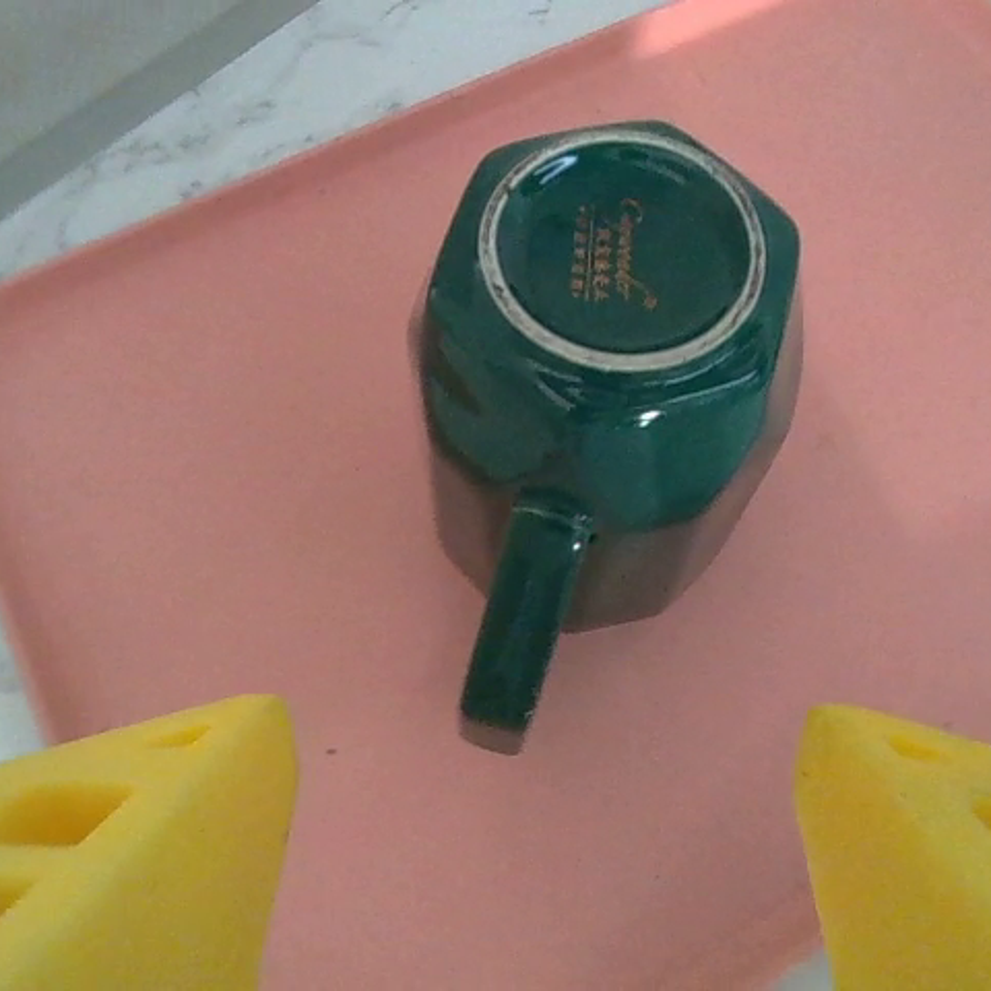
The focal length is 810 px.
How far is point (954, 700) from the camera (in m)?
0.218
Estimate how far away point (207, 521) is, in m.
0.229
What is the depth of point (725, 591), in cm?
22.7
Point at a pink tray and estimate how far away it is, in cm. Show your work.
Pixel: (195, 475)
Opposite edges: (462, 89), (817, 932)
Span in the image = √((817 - 462)² + (932 - 89)²) = 915 px
Physical span ≈ 27.7 cm
Distance = focal length × physical span / span in the image = 810 × 27.7 / 915 = 24.5 cm
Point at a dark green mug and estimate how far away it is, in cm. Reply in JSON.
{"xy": [610, 352], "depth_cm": 12.5}
